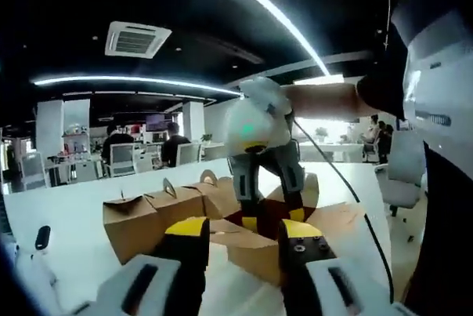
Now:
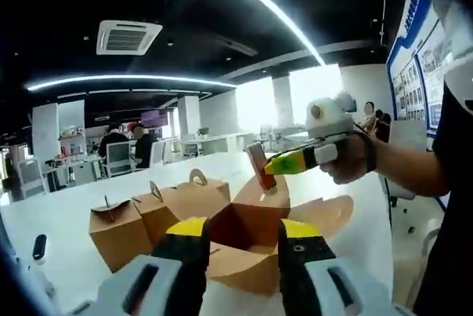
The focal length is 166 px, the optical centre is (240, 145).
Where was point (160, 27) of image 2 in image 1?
[169, 31]
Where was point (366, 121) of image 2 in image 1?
[370, 133]
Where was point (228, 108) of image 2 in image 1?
[232, 116]
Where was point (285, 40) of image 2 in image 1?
[290, 49]
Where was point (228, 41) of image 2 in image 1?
[234, 48]
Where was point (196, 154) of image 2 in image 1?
[198, 160]
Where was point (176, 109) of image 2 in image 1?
[181, 114]
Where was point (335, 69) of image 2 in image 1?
[340, 79]
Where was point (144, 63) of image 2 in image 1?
[151, 67]
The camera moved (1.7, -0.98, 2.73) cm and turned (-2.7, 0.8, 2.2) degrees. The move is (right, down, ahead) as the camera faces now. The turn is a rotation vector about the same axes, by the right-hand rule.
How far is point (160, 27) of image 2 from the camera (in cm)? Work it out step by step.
Match in image 1: (169, 31)
Lens distortion: too large to triangulate
Estimated depth ≈ 160.9 cm
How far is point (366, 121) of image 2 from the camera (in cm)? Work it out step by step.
Match in image 1: (370, 133)
Lens distortion: too large to triangulate
Estimated depth ≈ 249.0 cm
